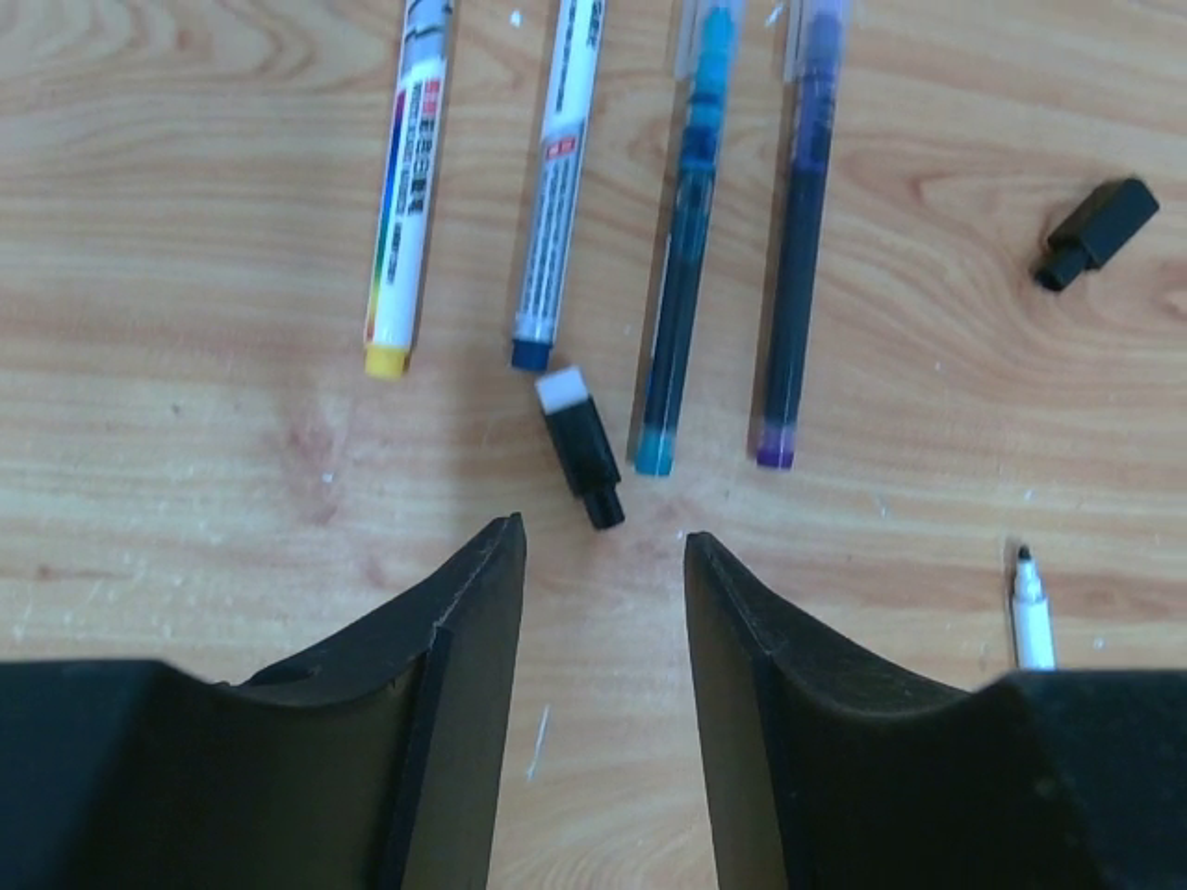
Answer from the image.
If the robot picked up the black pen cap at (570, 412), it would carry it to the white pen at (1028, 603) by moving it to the right in the frame.
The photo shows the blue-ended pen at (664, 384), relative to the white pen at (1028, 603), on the left.
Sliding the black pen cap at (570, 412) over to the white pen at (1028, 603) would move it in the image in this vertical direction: down.
